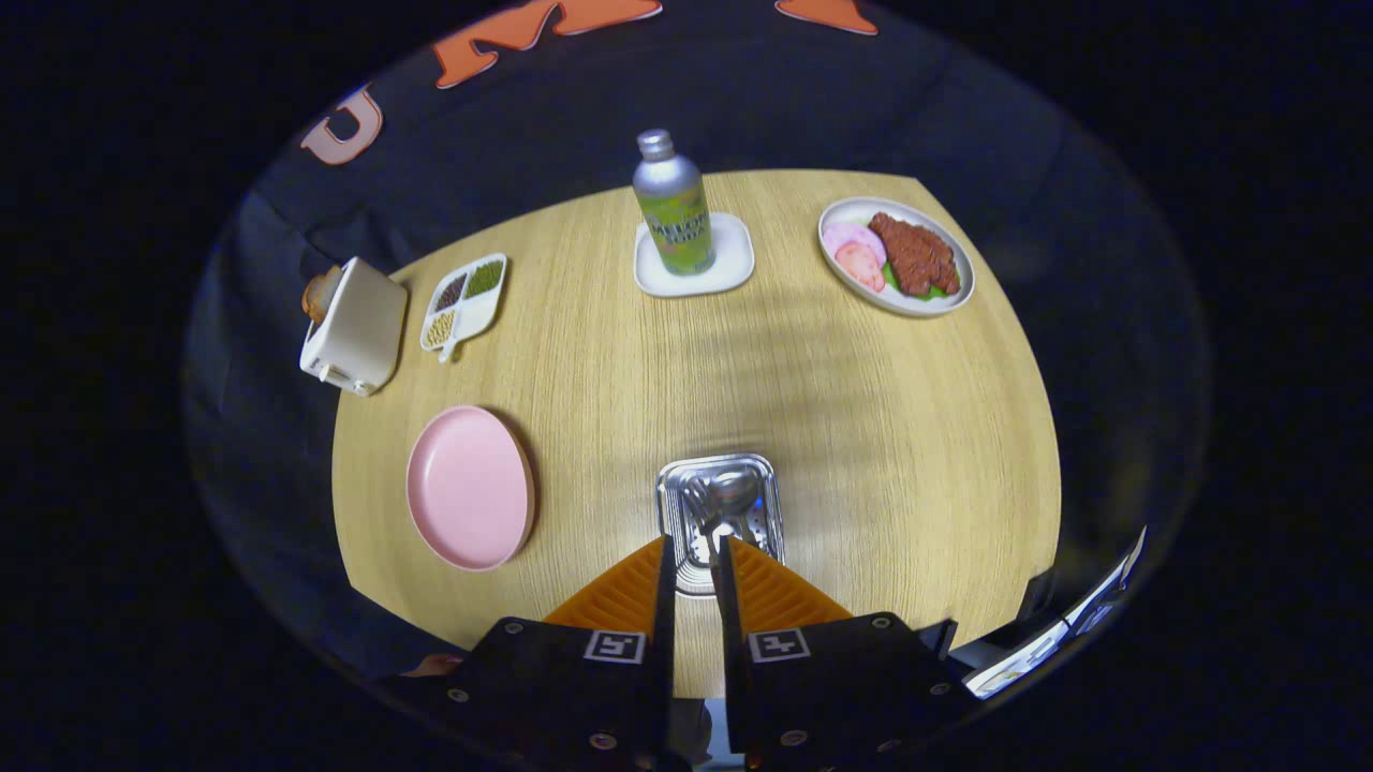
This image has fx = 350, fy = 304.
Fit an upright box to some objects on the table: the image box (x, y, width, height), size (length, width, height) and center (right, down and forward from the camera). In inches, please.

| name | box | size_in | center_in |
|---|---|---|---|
| pink plate | [407, 405, 127, 166] | [8.5, 7.9, 0.7] | [-10.3, 5.3, 12.9] |

